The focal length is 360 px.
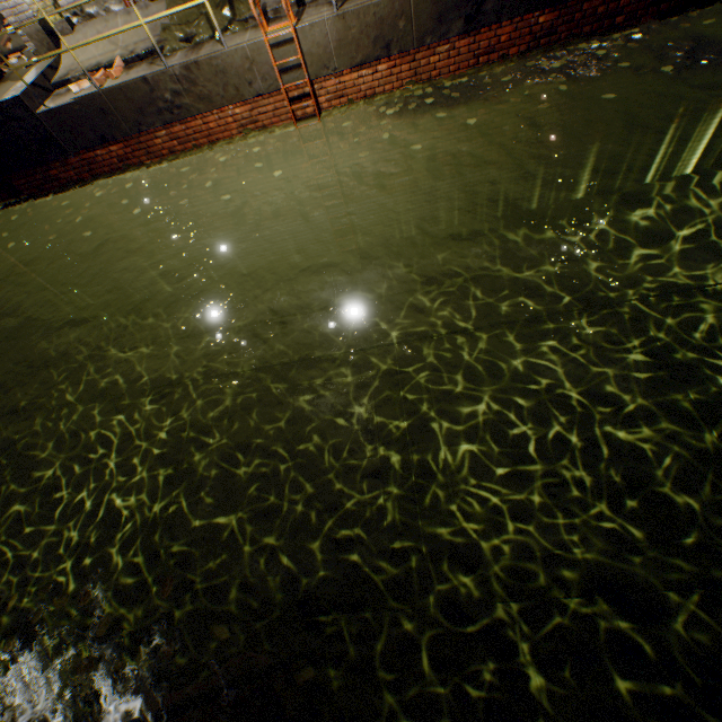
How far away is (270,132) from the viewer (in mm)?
6414

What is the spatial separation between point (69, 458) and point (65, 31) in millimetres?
8957

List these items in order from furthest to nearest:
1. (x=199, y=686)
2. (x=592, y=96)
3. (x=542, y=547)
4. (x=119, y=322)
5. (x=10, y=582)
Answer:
1. (x=119, y=322)
2. (x=10, y=582)
3. (x=592, y=96)
4. (x=542, y=547)
5. (x=199, y=686)

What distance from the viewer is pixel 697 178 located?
25.2 ft

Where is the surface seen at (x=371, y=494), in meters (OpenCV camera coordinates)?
(0.20, 2.51, 6.79)

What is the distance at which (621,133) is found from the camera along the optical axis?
22.9 feet

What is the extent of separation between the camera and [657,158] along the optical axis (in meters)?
7.45

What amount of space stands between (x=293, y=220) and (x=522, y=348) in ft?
18.8

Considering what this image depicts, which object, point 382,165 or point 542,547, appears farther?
point 382,165

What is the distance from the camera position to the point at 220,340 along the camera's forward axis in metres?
9.27

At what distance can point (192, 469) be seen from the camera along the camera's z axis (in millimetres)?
7770

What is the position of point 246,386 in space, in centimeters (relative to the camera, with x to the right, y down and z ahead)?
(-273, 61, 862)

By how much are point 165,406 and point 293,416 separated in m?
3.42

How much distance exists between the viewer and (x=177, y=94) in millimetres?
5914

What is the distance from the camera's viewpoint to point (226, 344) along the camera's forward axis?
920 cm

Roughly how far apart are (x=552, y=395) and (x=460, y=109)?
5.55 meters

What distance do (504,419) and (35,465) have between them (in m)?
11.1

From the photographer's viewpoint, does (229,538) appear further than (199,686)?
Yes

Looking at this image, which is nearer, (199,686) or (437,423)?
(199,686)

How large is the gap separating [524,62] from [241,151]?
5.08m

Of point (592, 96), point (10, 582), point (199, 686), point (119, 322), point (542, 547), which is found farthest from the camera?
point (119, 322)

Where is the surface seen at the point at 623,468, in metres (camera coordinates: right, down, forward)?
(4.47, 1.83, 6.15)

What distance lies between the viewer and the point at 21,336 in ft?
34.3
